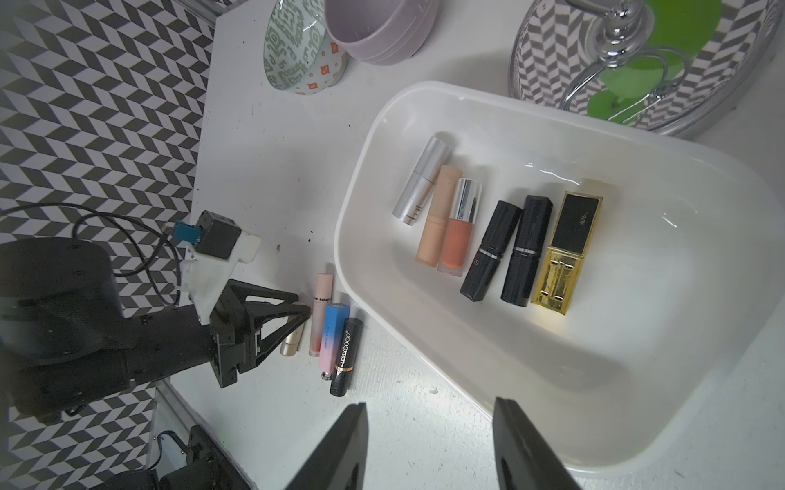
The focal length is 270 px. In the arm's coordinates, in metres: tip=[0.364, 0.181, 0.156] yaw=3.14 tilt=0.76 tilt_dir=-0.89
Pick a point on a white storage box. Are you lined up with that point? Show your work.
White storage box: at (595, 360)
Going straight down, the gripper lands at: (512, 342)
Error right in the picture: about 0.054 m
Error up in the picture: about -0.006 m
Picture right, in the arm's axes = (cos(yaw), sin(yaw)) = (cos(3.14), sin(3.14)) = (-1.000, 0.002)
Picture up, in the arm's axes = (-sin(yaw), cos(yaw)) = (-0.002, -1.000)
Move = error right * picture right + error up * picture up = 0.054 * (-1.000, 0.002) + (-0.006) * (-0.002, -1.000) = (-0.054, 0.006) m
Target = tip + move = (0.364, 0.181) + (-0.054, 0.006) = (0.310, 0.187) m
Distance to move = sqrt((-0.054)^2 + 0.006^2) = 0.054 m
Lined up (within 0.02 m)? 0.054 >= 0.02, so no
